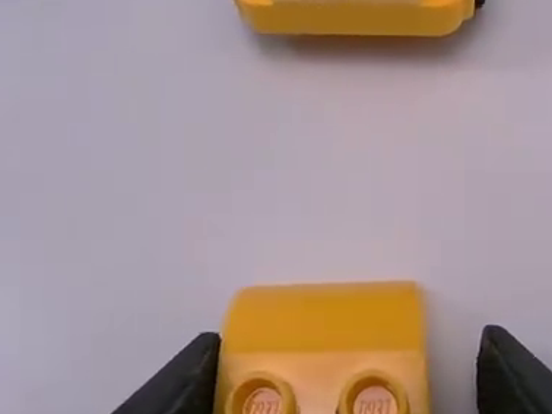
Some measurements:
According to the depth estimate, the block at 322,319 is 4 inches from the camera.
